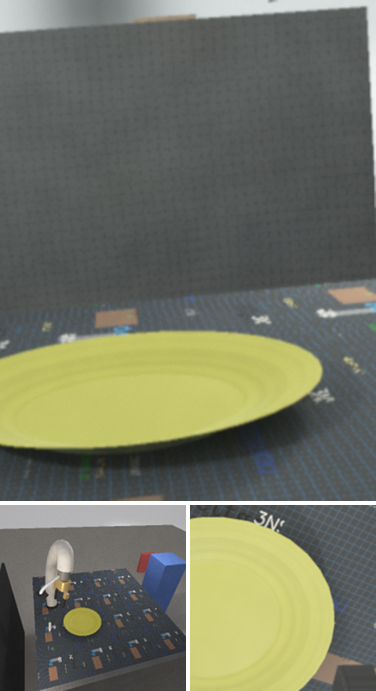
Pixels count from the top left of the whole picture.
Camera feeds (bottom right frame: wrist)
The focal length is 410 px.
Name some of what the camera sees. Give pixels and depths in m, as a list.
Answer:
- plate (209, 620): 0.432 m

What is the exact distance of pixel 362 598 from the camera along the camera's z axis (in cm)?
45.8

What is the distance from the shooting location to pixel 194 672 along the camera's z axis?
46.5cm

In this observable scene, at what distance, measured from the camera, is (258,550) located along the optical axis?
38.9 cm

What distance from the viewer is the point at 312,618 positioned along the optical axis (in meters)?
0.440

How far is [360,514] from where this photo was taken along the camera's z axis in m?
0.406

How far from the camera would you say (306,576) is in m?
0.409
